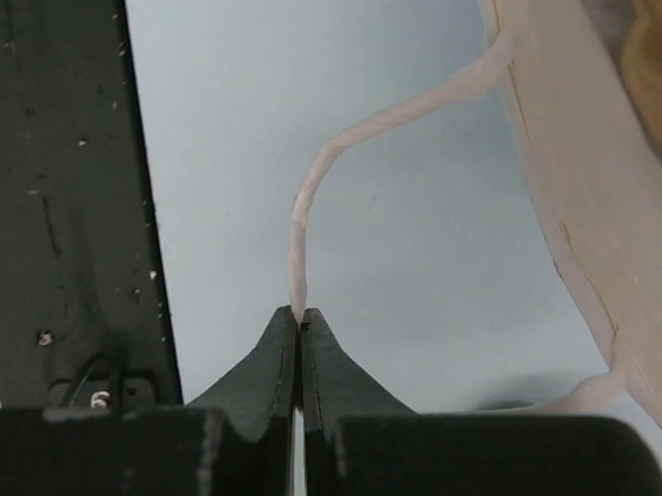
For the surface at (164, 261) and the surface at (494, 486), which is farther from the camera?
surface at (164, 261)
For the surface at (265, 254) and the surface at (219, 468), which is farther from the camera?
surface at (265, 254)
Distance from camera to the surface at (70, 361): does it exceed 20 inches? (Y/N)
N
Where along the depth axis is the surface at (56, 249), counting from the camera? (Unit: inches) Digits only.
12.4
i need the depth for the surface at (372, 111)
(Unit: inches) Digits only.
12.3
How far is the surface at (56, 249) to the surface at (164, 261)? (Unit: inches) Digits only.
2.6
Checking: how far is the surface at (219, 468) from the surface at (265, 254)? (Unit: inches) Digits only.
11.5
